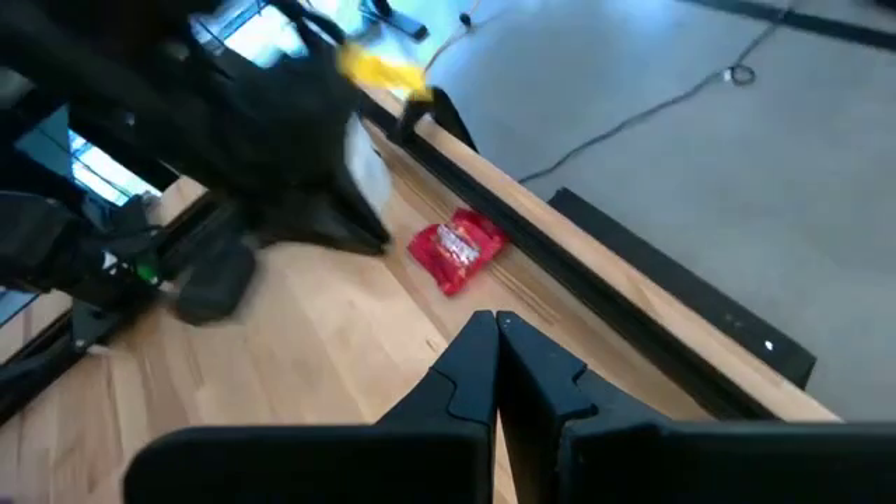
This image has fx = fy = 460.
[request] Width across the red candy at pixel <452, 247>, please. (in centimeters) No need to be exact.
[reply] 7cm
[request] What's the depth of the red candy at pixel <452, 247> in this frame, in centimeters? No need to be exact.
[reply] 39cm
